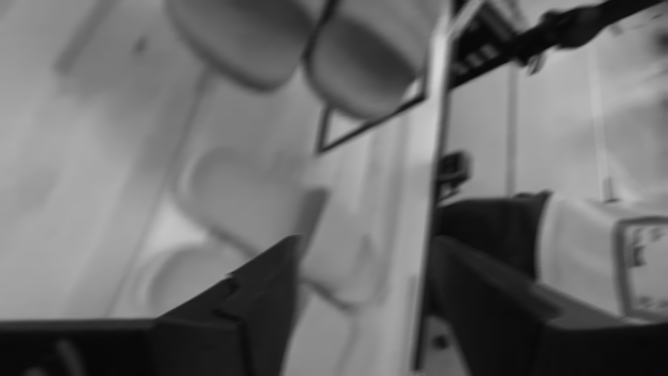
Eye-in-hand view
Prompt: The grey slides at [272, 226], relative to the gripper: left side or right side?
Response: left

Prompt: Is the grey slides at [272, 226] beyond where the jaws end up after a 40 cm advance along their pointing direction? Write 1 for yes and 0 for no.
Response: 0

